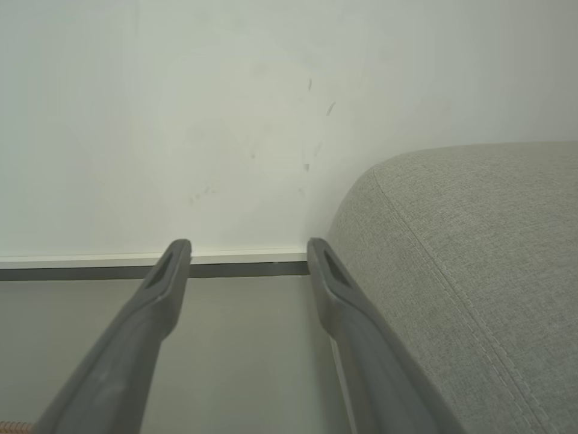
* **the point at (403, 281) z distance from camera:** 23 centimetres
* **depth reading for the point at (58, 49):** 38 centimetres
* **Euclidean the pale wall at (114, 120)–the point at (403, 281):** 46 centimetres
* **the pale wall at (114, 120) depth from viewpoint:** 44 centimetres
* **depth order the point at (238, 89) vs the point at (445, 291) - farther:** The point at (238, 89)
